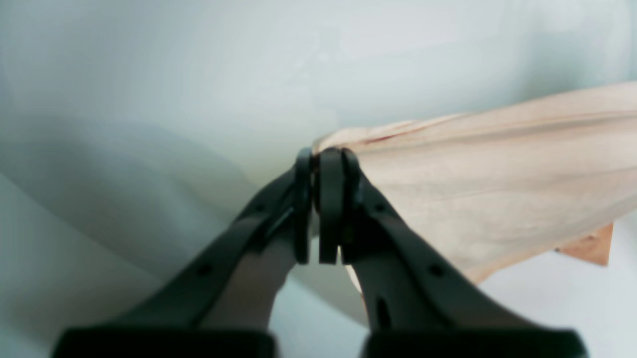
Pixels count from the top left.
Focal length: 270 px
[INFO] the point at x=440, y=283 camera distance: 2.4 in
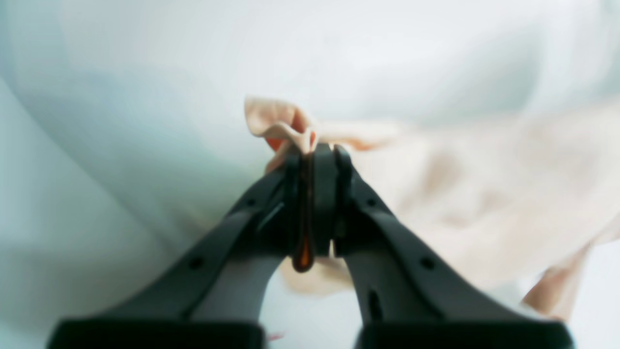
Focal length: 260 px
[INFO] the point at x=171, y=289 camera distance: 2.2 in
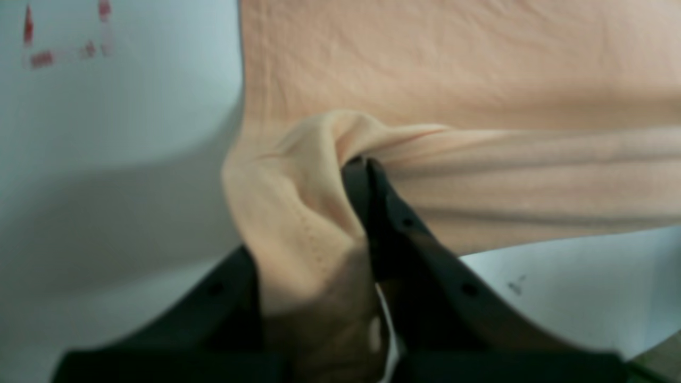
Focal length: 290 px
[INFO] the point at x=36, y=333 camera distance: 8.7 in
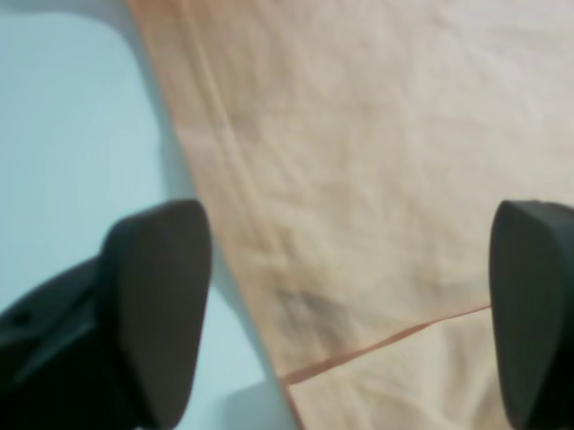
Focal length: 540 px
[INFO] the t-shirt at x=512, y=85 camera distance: 7.9 in
